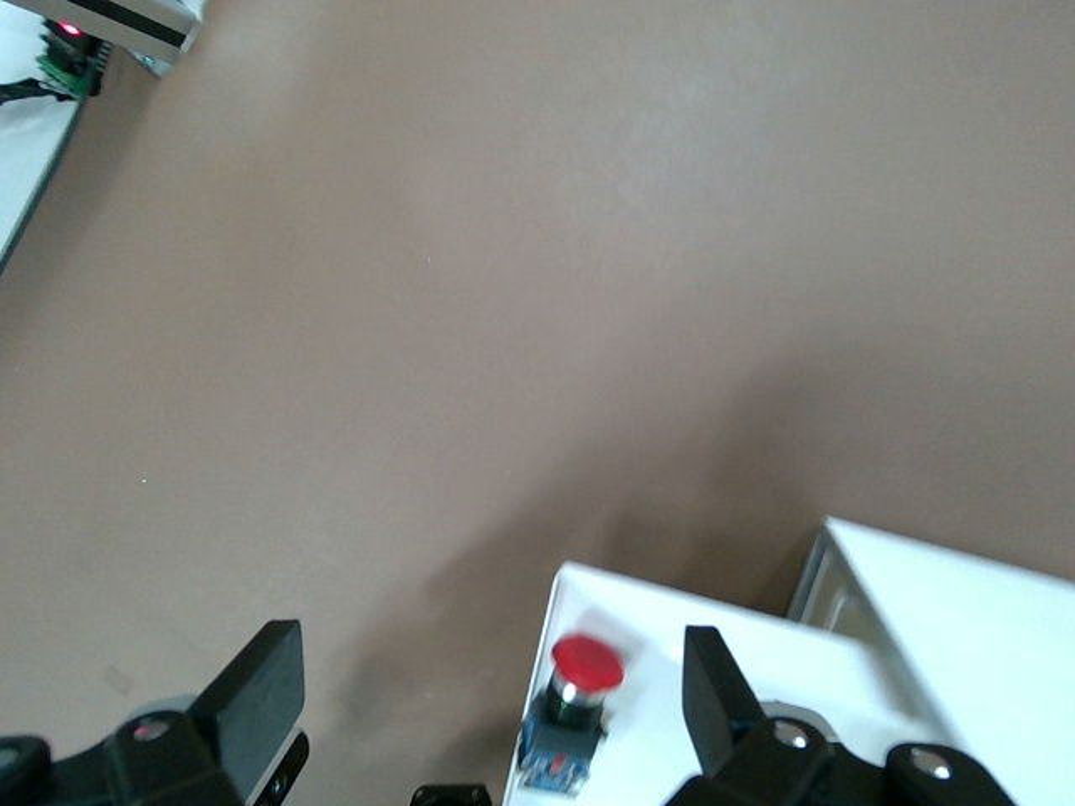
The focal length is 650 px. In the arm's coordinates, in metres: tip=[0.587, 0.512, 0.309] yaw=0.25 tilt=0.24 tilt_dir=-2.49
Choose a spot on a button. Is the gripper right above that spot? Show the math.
Button: pixel (580, 685)
Going straight down, the gripper lands at: (618, 398)
Offset right in the picture ≈ 0.000 m
Offset up in the picture ≈ -0.103 m
Picture right, in the arm's axes = (cos(yaw), sin(yaw)) = (cos(0.25), sin(0.25)) = (0.969, 0.247)
Picture up, in the arm's axes = (-sin(yaw), cos(yaw)) = (-0.247, 0.969)
Move = offset right × picture right + offset up × picture up = 0.000 × (0.969, 0.247) + (-0.103) × (-0.247, 0.969) = (0.025, -0.100) m
Goal = tip + move = (0.587, 0.512) + (0.025, -0.100) = (0.612, 0.412) m
Length of the move = √(0.025² + (-0.100)²) = 0.103 m
Lined up (within 0.02 m)? 0.103 ≥ 0.02, so no
